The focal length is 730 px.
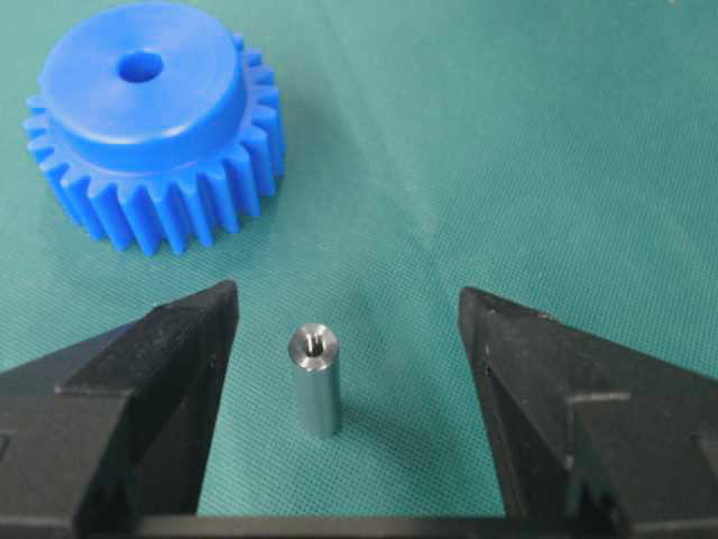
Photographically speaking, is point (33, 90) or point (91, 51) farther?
point (33, 90)

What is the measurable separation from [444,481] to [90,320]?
0.117m

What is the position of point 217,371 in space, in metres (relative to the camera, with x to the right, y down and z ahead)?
(-0.027, 0.018, 0.142)

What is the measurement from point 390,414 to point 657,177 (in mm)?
127

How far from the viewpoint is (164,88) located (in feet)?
0.699

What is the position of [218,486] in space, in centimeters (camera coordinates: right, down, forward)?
(-3.7, 5.6, 19.8)

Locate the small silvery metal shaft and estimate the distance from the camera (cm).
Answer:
(315,380), 16.9 cm

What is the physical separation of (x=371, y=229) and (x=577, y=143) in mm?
82

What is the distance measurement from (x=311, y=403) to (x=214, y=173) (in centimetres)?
7.7

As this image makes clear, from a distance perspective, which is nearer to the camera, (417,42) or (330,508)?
(330,508)

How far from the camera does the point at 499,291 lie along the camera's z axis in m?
0.229

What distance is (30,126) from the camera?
0.225m

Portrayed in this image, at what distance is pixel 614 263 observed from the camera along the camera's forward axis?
9.19 inches

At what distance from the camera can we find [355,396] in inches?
8.31

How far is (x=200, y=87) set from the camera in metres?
0.213

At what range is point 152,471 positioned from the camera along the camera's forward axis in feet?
0.371

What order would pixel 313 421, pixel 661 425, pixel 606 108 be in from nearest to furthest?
pixel 661 425, pixel 313 421, pixel 606 108

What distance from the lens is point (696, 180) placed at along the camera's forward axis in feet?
0.822
